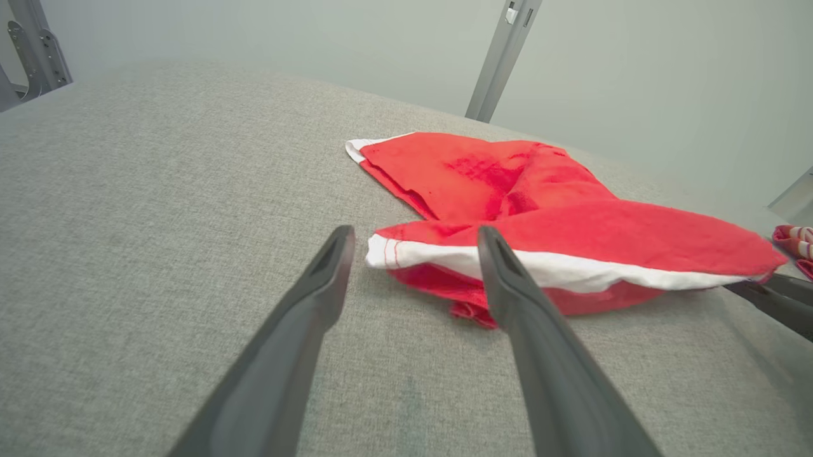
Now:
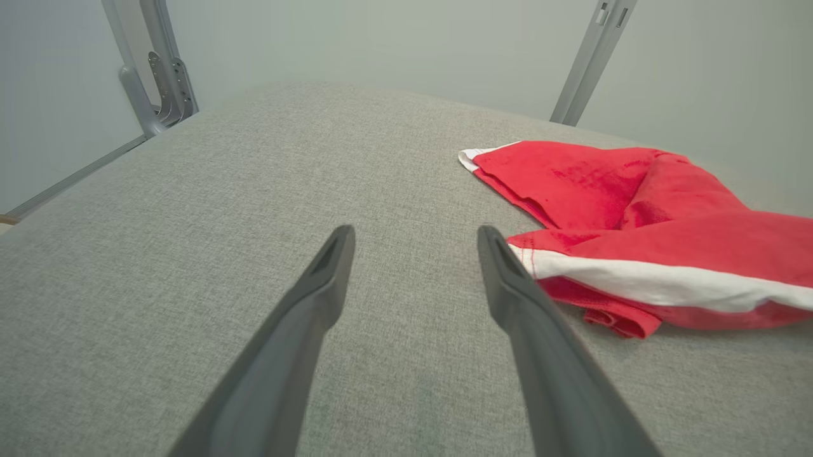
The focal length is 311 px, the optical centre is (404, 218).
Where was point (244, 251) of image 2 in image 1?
[59, 259]
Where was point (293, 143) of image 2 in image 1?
[150, 130]
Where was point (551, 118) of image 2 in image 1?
[466, 111]
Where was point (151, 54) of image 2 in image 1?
[11, 24]
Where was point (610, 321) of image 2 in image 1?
[470, 314]
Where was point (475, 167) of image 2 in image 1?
[362, 159]
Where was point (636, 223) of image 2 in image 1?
[509, 213]
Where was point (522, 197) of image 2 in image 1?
[406, 189]
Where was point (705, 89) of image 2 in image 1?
[600, 89]
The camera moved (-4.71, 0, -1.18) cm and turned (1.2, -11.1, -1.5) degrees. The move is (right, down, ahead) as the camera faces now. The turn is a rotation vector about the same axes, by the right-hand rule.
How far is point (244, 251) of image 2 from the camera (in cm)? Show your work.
Same point in image 1: (59, 259)
Lens distortion: too large to triangulate
Estimated depth: about 19.7 cm
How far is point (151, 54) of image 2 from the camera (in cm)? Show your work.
Same point in image 1: (11, 24)
Lens distortion: too large to triangulate
Estimated depth: about 76.8 cm
